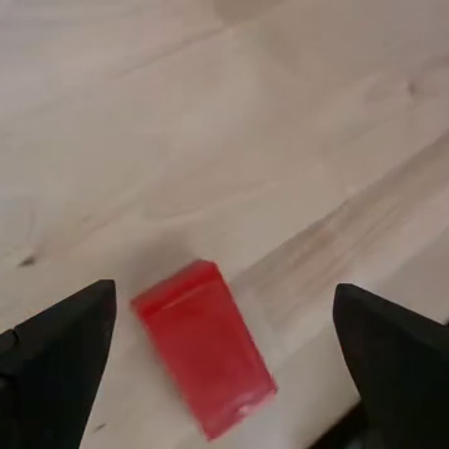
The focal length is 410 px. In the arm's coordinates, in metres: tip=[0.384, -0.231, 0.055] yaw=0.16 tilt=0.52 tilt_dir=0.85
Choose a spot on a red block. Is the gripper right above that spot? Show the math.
Red block: at (203, 346)
Going straight down, the gripper lands at: (155, 272)
Offset right in the picture ≈ 0.013 m
Offset up in the picture ≈ -0.026 m
Picture right, in the arm's axes = (cos(yaw), sin(yaw)) = (cos(0.16), sin(0.16)) = (0.987, 0.159)
Picture up, in the arm's axes = (-sin(yaw), cos(yaw)) = (-0.159, 0.987)
Move = offset right × picture right + offset up × picture up = 0.013 × (0.987, 0.159) + (-0.026) × (-0.159, 0.987) = (0.017, -0.024) m
Target = tip + move = (0.384, -0.231) + (0.017, -0.024) = (0.401, -0.255) m
Distance to move = √(0.017² + (-0.024)²) = 0.029 m
Lined up (within 0.02 m)? 0.029 ≥ 0.02, so no
